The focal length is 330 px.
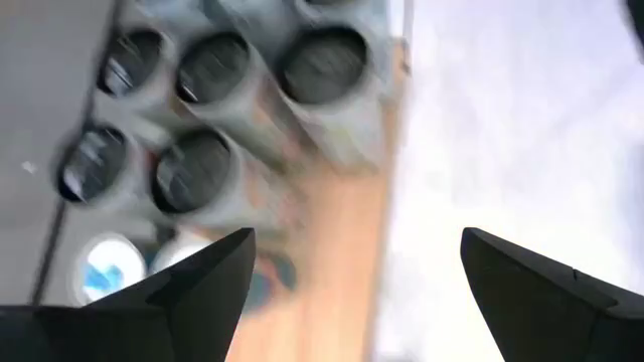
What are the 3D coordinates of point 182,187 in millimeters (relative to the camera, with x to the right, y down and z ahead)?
(-82, 2, 186)

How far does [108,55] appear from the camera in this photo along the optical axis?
216 millimetres

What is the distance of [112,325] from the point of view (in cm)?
4.6

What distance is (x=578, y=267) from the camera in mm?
298

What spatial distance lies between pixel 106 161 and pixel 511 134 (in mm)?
361

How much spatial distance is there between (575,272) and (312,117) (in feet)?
0.446

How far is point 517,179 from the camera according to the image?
327 millimetres

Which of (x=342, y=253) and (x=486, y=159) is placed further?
(x=486, y=159)

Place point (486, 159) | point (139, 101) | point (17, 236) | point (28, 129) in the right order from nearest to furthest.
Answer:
point (139, 101)
point (486, 159)
point (17, 236)
point (28, 129)

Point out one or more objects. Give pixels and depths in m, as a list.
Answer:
- can tops (210, 69): 0.195 m

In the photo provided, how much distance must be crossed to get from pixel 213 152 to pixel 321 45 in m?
0.086

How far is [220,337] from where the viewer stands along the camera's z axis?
0.081 metres

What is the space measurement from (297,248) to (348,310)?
7.3 centimetres

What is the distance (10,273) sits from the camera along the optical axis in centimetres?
58.7

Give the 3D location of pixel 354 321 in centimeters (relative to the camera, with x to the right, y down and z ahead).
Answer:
(2.6, 12.2, 28.8)

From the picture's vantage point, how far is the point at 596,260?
0.296 meters

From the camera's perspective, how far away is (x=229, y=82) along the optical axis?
191 mm

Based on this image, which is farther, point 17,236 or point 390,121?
point 17,236
